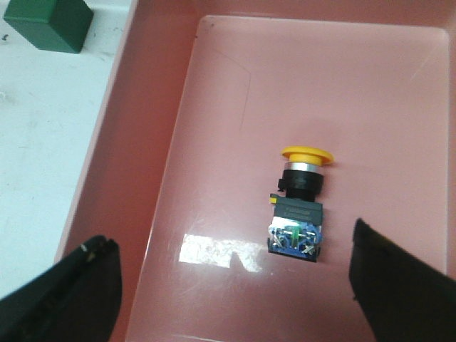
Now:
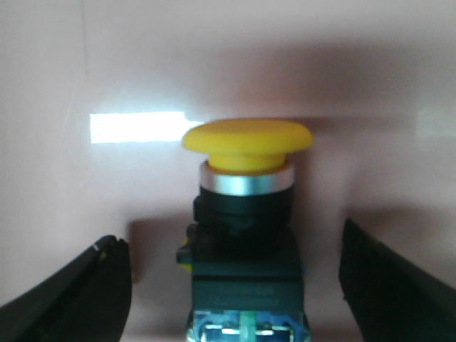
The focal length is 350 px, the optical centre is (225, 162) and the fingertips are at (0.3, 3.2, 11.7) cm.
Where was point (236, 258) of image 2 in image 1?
[295, 198]
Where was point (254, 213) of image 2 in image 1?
[307, 178]
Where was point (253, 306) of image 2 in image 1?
[300, 219]
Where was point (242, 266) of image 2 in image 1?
[298, 201]
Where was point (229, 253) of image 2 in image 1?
[292, 196]
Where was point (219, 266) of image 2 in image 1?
[288, 199]
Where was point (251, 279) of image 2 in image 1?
[301, 207]
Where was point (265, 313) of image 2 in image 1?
[304, 223]
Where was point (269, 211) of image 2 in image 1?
[313, 180]
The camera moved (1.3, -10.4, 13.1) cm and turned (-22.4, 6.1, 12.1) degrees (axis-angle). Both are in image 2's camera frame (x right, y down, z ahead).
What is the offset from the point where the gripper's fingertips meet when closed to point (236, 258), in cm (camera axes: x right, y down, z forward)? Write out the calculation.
Match in image 1: (295, 198)
Lens distortion: small
Without the rotation = (295, 198) rotated by (22.4, -6.1, -12.1) degrees = (250, 47)
Parallax in y = 47 − 258 = -211 px
Pixels from centre = 47 − 162 = -115 px
Depth = (focal length × move down − pixels from centre × move ahead) ÷ parallax = (350 × (-10.4) − (-115) × 13.1) ÷ (-211) = (-3640 − (-1506.5)) ÷ (-211) = -2133.5 ÷ (-211) = 10.1 cm
Right of the camera = (x − centre x) × depth ÷ focal length = (236 − 225) × 10.1 ÷ 350 = 0.3 cm
Down from the camera = (y − centre y) × depth ÷ focal length = (258 − 162) × 10.1 ÷ 350 = 2.8 cm
Offset = (right, down, depth) − fingertips = (0.3, 2.8, 10.1) − (0.3, 3.2, 11.7) = (0.0, -0.4, -1.6) cm
Between the fingers? yes
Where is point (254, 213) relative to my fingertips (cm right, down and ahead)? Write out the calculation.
Match in image 1: (307, 178)
Lens distortion: small
Without the rotation = (307, 178) rotated by (22.4, -6.1, -12.1) degrees = (259, 23)
Parallax in y = 23 − 213 = -190 px
Pixels from centre = 23 − 162 = -139 px
Depth = (focal length × move down − pixels from centre × move ahead) ÷ parallax = (350 × (-10.4) − (-139) × 13.1) ÷ (-190) = (-3640 − (-1820.9)) ÷ (-190) = -1819.1 ÷ (-190) = 9.6 cm
Right of the camera = (x − centre x) × depth ÷ focal length = (254 − 225) × 9.6 ÷ 350 = 0.8 cm
Down from the camera = (y − centre y) × depth ÷ focal length = (213 − 162) × 9.6 ÷ 350 = 1.4 cm
Offset = (right, down, depth) − fingertips = (0.8, 1.4, 9.6) − (0.3, 3.2, 11.7) = (0.5, -1.8, -2.1) cm
Between the fingers? no
